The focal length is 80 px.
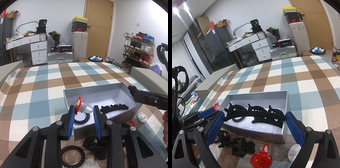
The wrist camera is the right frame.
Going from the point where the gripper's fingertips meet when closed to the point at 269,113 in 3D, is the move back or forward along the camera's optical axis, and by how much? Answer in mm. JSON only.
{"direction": "back", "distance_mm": 20}

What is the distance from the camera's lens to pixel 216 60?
205.7 cm

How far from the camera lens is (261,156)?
0.108 metres

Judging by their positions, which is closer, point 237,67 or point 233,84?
point 233,84

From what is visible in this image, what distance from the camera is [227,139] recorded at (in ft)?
0.507

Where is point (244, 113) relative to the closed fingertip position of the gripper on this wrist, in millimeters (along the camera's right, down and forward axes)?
(-16, -5, -21)

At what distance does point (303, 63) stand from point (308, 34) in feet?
5.770

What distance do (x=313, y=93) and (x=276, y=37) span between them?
5.861 ft

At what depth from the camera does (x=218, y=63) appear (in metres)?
2.111

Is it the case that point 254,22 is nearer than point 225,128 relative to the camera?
No

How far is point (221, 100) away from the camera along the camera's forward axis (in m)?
0.354

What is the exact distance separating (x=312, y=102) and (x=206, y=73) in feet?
10.553

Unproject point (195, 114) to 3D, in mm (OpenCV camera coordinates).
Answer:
(-158, 76, 154)

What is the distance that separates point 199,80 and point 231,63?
36.59 inches

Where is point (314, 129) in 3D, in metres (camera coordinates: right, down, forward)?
(0.125, 0.093, 0.115)

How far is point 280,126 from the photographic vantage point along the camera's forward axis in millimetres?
146

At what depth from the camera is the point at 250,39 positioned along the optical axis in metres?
1.468

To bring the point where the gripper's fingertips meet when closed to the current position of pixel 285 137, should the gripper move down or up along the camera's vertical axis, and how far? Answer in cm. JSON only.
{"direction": "down", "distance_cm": 4.8}

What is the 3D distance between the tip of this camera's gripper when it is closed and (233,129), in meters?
0.083

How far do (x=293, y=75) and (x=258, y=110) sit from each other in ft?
0.799

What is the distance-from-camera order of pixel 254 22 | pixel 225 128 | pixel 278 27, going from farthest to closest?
pixel 278 27 > pixel 254 22 > pixel 225 128

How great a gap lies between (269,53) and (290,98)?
1.535 metres

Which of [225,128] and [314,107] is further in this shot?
[225,128]

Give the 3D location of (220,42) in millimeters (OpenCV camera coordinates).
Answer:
(-862, -1047, 1663)

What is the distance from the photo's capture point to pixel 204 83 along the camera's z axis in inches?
25.51

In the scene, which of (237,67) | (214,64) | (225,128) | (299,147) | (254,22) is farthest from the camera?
(214,64)

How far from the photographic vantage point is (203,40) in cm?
178.7
